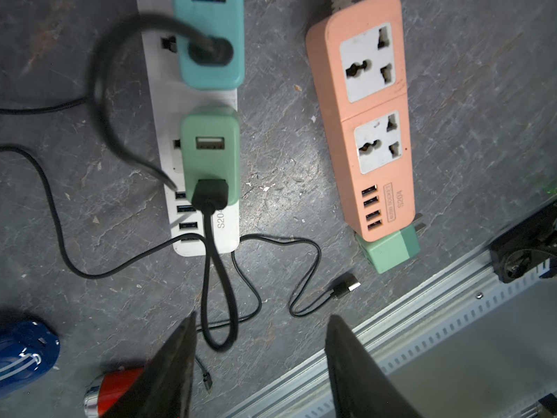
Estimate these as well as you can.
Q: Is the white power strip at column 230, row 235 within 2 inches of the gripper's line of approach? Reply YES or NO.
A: YES
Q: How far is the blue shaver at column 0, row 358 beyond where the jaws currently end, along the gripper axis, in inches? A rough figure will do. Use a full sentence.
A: Along the gripper's pointing direction, the blue shaver at column 0, row 358 lies ahead of the fingertips by 2 inches.
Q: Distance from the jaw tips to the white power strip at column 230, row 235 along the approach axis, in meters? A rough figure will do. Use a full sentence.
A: In the gripper's forward direction, the gap from the tips to the white power strip at column 230, row 235 measures 0.08 meters.
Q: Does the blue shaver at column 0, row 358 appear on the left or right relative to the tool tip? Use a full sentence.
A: To reach the blue shaver at column 0, row 358, the hand has to go left.
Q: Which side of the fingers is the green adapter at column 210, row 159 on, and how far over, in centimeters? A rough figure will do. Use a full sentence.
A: Lining my fingers up with the green adapter at column 210, row 159 takes a sideways move of 2 centimeters left.
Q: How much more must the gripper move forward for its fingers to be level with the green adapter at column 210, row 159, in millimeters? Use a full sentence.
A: Projected onto the approach axis, the distance from the fingertips to the green adapter at column 210, row 159 comes to 43 millimeters.
